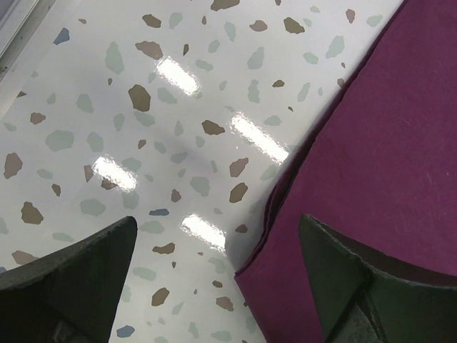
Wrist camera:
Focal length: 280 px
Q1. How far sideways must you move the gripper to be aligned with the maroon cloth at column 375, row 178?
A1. Maybe 14.4 centimetres right.

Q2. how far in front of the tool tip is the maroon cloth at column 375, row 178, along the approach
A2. 9.1 centimetres or so.

